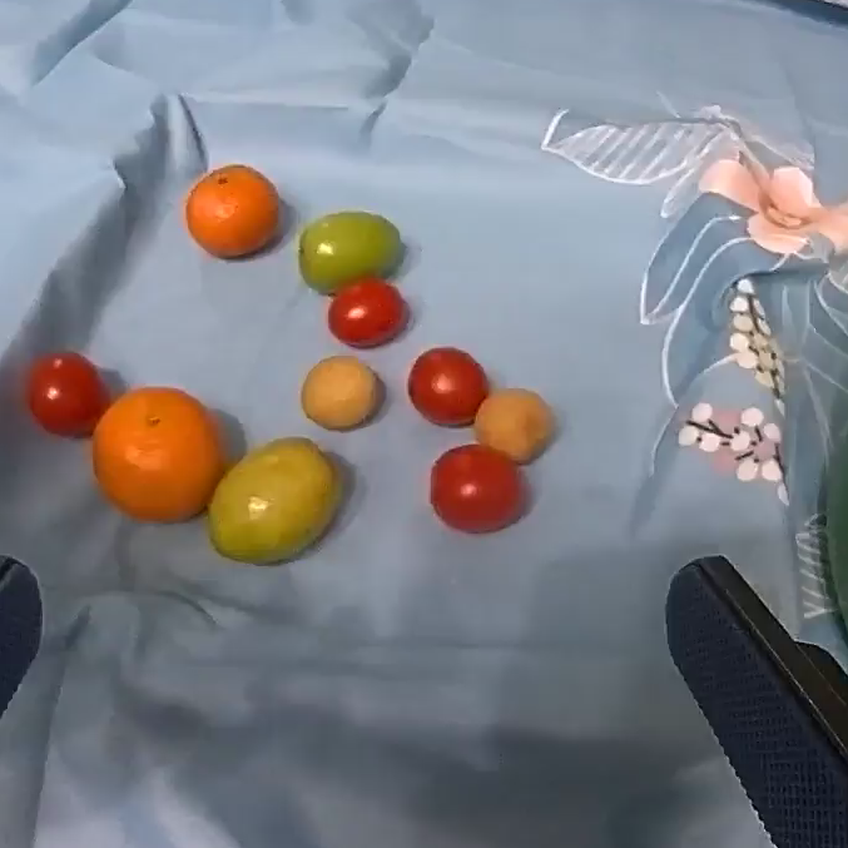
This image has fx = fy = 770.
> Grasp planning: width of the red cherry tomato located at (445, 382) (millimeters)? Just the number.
27
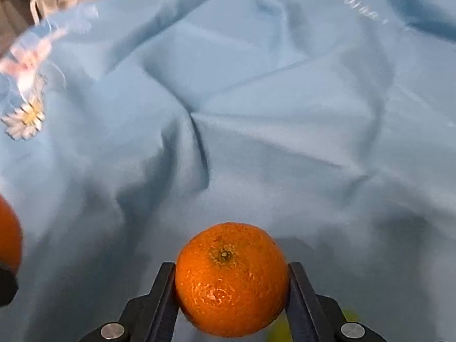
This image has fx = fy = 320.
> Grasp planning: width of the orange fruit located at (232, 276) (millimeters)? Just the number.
38
